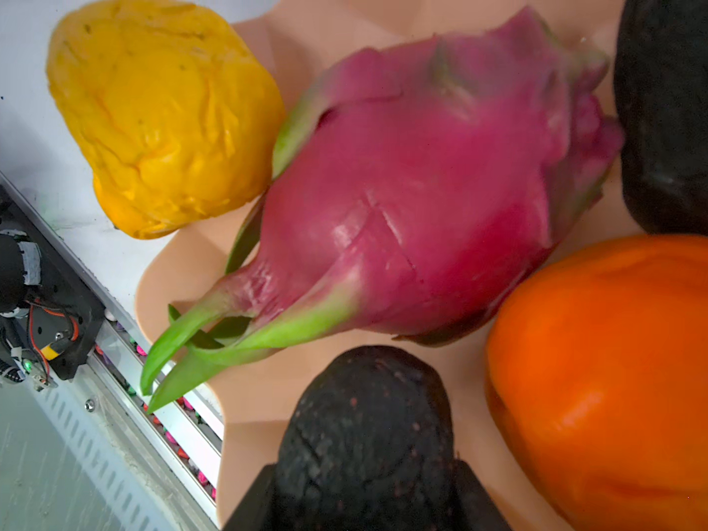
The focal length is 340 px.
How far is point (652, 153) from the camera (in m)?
0.084
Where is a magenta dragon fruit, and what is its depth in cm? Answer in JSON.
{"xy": [422, 206], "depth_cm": 8.0}
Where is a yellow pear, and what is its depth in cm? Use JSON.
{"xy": [164, 113], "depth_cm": 8.7}
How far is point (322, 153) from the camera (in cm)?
8.9
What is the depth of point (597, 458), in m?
0.064
